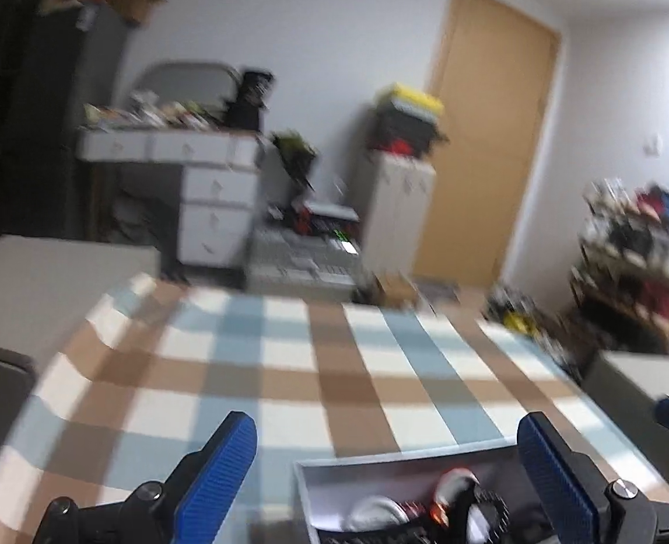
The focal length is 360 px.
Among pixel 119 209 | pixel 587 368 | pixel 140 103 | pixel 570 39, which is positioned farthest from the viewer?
pixel 570 39

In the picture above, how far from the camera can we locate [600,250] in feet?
4.389

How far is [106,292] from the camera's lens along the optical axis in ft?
1.321

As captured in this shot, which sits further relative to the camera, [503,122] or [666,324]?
[503,122]

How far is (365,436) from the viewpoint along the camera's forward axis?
31.3cm

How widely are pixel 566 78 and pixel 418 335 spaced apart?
2.629m

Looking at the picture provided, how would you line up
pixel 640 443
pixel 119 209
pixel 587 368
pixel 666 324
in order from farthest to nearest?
pixel 119 209 → pixel 587 368 → pixel 666 324 → pixel 640 443

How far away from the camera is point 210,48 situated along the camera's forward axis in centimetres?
172.6

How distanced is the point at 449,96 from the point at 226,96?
4.387 ft

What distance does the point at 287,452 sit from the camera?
0.279m

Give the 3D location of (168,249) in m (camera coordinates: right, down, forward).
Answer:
(-0.869, -0.138, 1.736)

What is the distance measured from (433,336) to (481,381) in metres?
0.129

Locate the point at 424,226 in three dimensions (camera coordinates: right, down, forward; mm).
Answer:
(582, -307, 2290)

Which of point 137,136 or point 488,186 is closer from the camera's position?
point 137,136

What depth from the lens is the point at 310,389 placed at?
0.372 m

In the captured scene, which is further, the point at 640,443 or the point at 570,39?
the point at 570,39

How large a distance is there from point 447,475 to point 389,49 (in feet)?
7.386

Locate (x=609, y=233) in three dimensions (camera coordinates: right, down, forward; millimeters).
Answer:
(1230, -225, 1285)

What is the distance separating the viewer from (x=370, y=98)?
1975 millimetres

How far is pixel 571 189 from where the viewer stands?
6.309 ft

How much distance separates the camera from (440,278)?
2.431 metres

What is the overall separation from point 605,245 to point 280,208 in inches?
59.28

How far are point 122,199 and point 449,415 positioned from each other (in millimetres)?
1957
